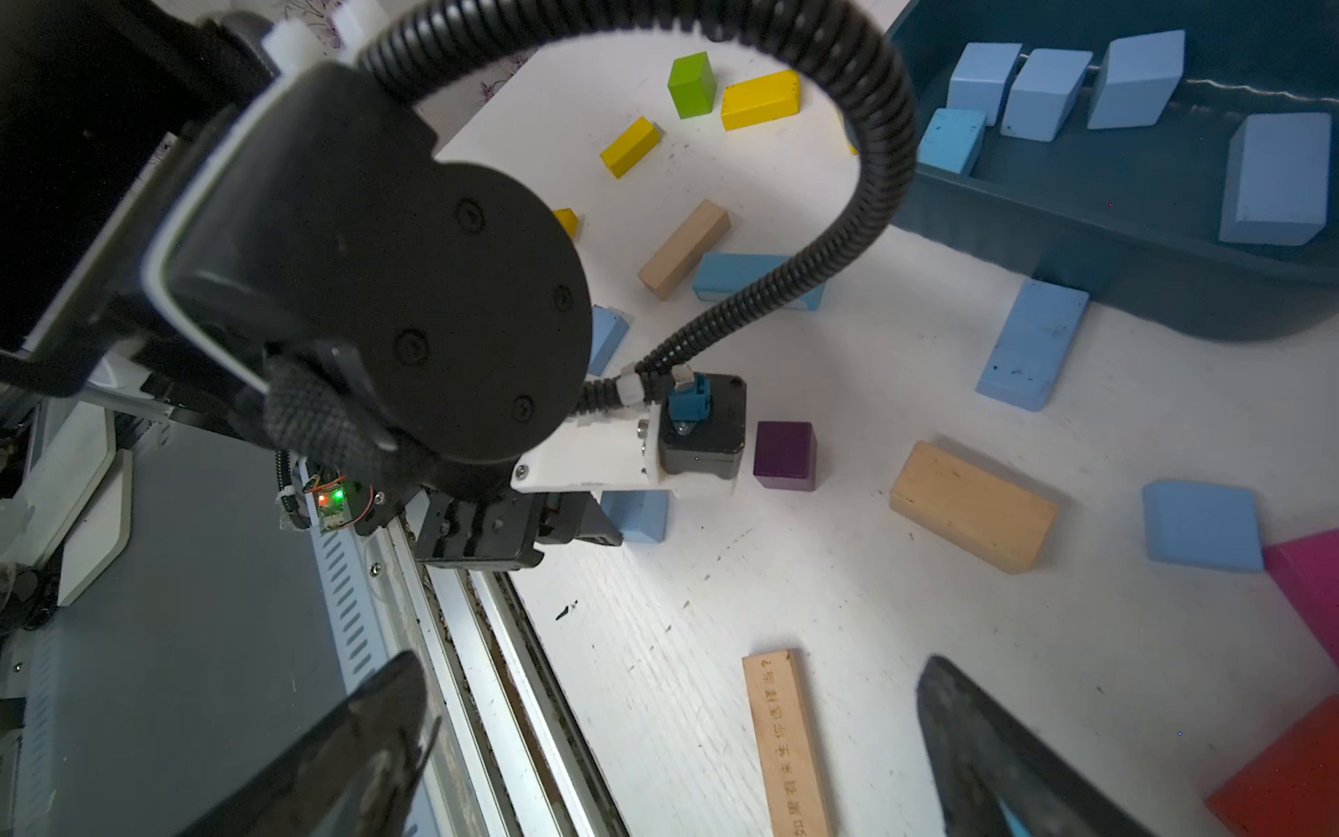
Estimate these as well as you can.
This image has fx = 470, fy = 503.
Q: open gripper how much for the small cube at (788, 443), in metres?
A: 0.031 m
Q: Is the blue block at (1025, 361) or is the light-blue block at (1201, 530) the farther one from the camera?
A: The blue block
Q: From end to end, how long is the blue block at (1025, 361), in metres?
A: 0.064 m
